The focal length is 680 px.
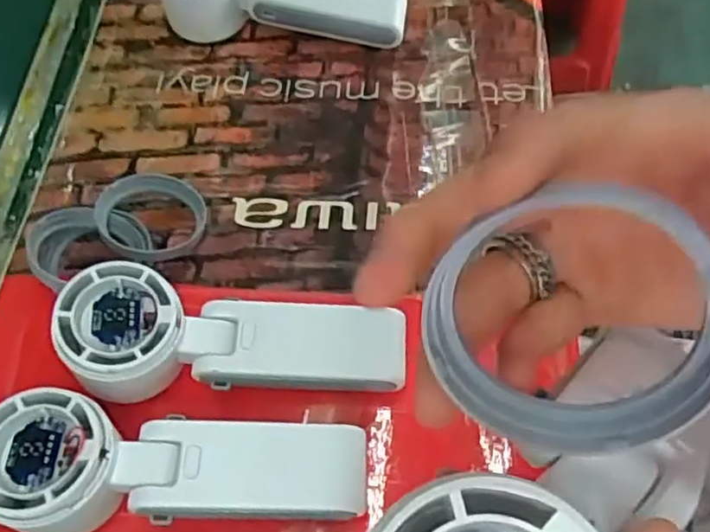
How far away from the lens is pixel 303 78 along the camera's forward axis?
1.516 feet

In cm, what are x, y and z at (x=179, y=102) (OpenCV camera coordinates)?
(-11.6, -10.8, 45.5)

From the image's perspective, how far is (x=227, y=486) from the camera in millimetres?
301

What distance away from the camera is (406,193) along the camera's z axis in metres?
0.409

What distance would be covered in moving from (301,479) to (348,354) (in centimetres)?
6.3

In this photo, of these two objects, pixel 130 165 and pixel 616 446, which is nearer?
pixel 616 446

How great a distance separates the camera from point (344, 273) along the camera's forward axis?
0.387 meters

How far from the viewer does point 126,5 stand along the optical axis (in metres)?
0.500

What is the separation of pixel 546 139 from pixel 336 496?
22.5 centimetres

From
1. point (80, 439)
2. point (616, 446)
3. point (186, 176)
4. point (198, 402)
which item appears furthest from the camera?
point (186, 176)

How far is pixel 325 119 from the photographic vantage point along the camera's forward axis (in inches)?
17.51

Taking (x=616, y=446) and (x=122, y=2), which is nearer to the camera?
(x=616, y=446)

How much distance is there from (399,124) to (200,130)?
0.127 metres

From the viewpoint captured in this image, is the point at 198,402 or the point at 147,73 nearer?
the point at 198,402

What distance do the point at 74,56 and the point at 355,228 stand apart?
24.5 centimetres

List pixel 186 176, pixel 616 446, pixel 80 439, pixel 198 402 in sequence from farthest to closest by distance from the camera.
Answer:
pixel 186 176
pixel 198 402
pixel 80 439
pixel 616 446

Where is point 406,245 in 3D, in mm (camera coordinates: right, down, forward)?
(11, -4, 148)

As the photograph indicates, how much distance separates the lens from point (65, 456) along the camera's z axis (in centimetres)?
29.4

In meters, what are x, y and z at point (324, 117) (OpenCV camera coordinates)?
(-0.020, -0.097, 0.446)

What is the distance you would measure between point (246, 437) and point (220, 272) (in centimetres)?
11.3

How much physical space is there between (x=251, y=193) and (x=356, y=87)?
0.104 metres

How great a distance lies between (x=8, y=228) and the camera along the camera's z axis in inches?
16.46

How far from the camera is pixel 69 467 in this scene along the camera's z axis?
0.955 feet
